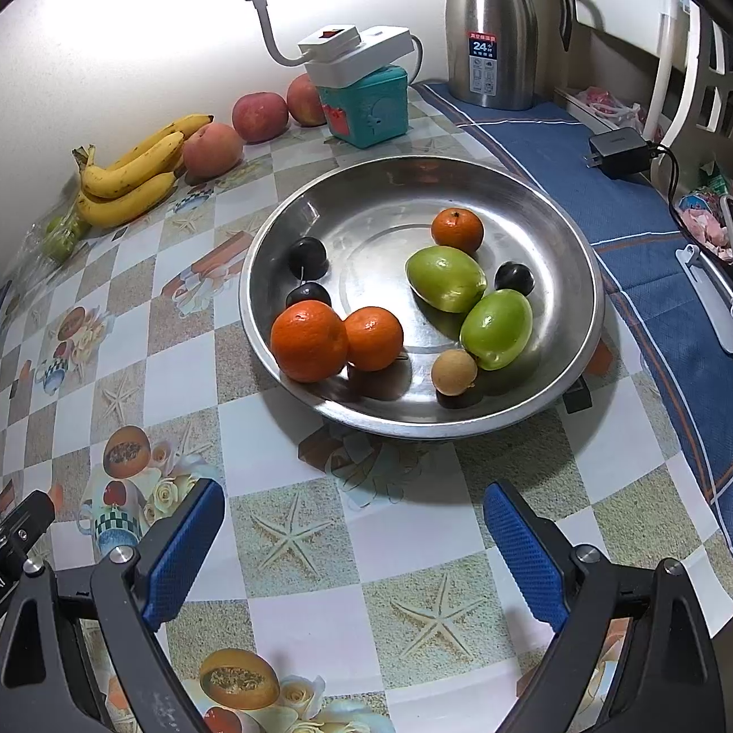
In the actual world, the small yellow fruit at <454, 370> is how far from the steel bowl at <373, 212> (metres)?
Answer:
0.16 m.
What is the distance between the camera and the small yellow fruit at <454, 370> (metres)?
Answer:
0.17 m.
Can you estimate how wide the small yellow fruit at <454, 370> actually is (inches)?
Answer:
1 in.
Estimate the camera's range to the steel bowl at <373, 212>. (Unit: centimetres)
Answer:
26 cm.
